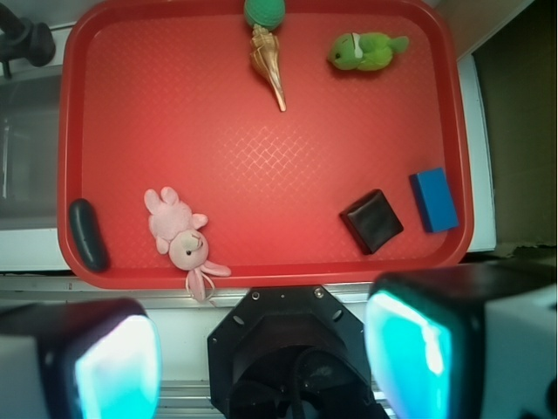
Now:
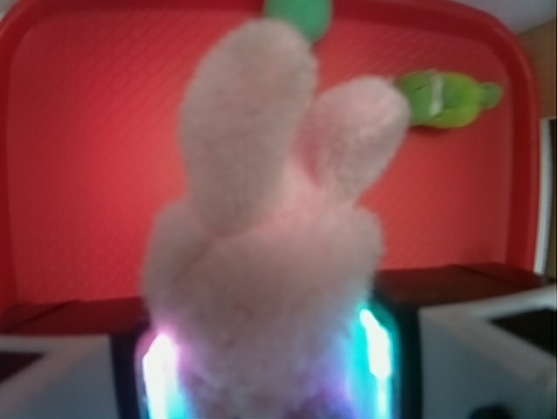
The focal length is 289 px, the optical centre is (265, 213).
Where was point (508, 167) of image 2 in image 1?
[436, 99]
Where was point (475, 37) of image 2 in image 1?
[395, 14]
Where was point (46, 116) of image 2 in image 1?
[109, 84]
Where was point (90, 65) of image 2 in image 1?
[138, 52]
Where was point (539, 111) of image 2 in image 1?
[453, 55]
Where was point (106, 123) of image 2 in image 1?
[148, 86]
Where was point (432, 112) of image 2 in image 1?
[358, 56]
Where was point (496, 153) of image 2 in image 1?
[423, 89]
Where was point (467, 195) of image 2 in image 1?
[404, 120]
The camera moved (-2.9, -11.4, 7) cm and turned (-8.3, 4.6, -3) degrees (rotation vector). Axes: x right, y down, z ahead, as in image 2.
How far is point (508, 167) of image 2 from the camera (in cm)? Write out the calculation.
Match in image 1: (436, 99)
Lens distortion: too large to triangulate
Depth by eye ≈ 20.9 cm
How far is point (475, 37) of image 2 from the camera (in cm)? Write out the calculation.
Match in image 1: (395, 14)
Lens distortion: too large to triangulate
Depth by eye ≈ 19.6 cm
